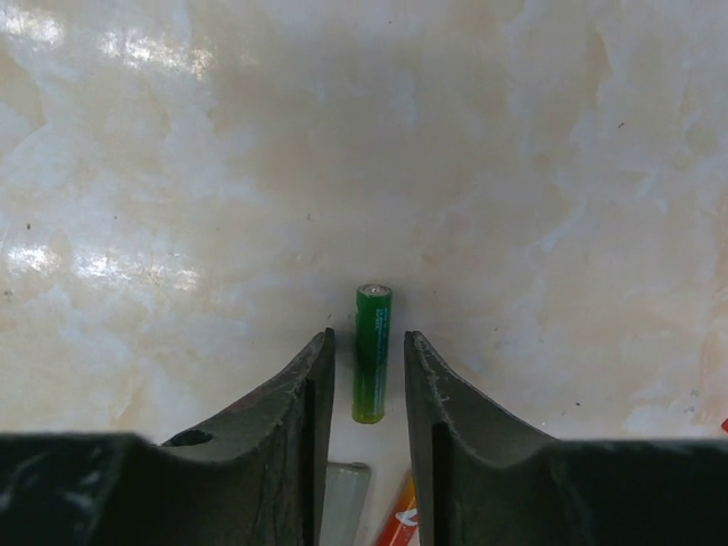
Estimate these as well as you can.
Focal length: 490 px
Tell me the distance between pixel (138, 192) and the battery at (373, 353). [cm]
7.9 cm

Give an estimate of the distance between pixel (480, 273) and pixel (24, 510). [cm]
13.4 cm

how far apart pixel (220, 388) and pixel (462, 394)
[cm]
8.5 cm

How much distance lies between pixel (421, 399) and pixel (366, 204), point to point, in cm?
6.1 cm

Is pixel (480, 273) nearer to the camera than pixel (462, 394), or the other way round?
pixel (462, 394)

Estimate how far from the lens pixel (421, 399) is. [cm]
10.1 cm

